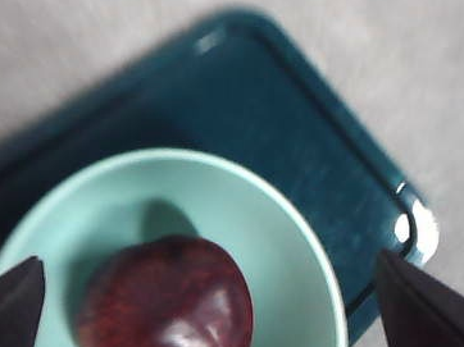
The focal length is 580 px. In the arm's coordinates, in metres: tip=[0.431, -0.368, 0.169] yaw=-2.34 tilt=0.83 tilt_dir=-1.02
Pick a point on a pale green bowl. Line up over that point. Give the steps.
Pale green bowl: pixel (305, 259)
Where the gripper would land: (156, 316)
Offset right in the image: about 0.058 m
Offset up in the image: about 0.023 m
Image right, in the arm's axes = (cos(yaw), sin(yaw)) = (cos(-2.34), sin(-2.34)) = (-0.696, -0.718)
Image up, in the arm's axes = (-sin(yaw), cos(yaw)) = (0.718, -0.696)
Move = offset right * image right + offset up * image up = 0.058 * (-0.696, -0.718) + 0.023 * (0.718, -0.696) = (-0.024, -0.058) m
New position = tip + move = (0.431, -0.368) + (-0.024, -0.058) = (0.407, -0.426) m
Length of the move = sqrt((-0.024)^2 + (-0.058)^2) = 0.063 m
Lined up already (within 0.02 m)? 0.063 >= 0.02, so no
